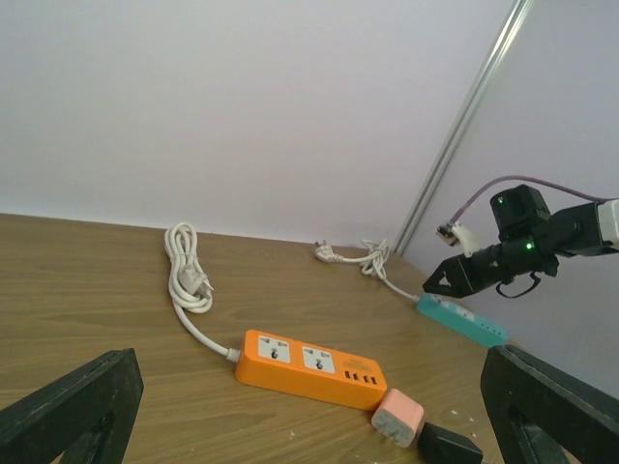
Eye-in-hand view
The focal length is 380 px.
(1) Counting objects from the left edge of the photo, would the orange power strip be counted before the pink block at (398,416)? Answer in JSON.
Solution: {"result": "yes"}
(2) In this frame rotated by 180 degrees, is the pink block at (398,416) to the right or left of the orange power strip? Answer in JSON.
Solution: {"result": "left"}
